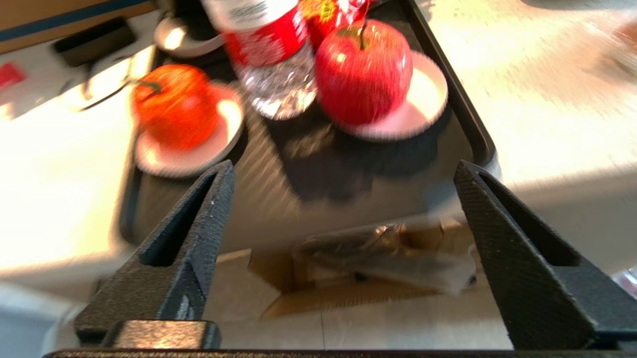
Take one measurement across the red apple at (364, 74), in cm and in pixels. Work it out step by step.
Real size ~ 7.8 cm
Edge pixels: (356, 22), (372, 122)
Size in the image = sqrt((372 - 356)**2 + (122 - 22)**2) = 101 px
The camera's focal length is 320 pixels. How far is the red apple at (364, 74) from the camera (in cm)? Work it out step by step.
Distance = focal length * real size / size in the image = 320 * 7.8 / 101 = 24.7 cm
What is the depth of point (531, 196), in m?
0.240
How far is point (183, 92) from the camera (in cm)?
27.5
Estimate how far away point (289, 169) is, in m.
0.272
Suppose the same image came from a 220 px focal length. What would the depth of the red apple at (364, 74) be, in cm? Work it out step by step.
Distance = focal length * real size / size in the image = 220 * 7.8 / 101 = 17.0 cm
